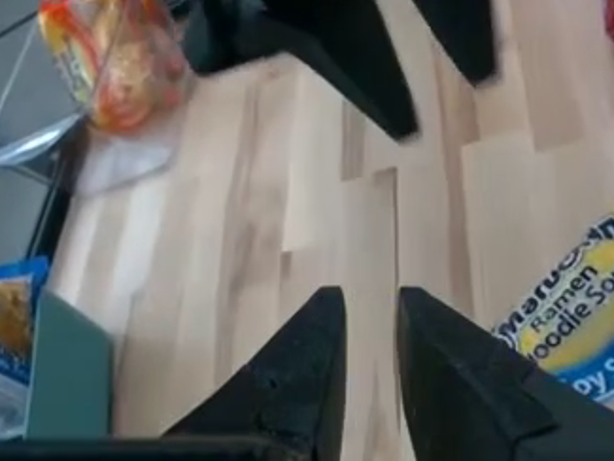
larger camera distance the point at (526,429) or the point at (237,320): the point at (237,320)
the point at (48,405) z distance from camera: 15 inches
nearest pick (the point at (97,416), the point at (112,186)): the point at (97,416)
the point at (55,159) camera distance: 23 inches
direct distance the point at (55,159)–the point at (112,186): 2 inches
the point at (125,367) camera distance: 18 inches
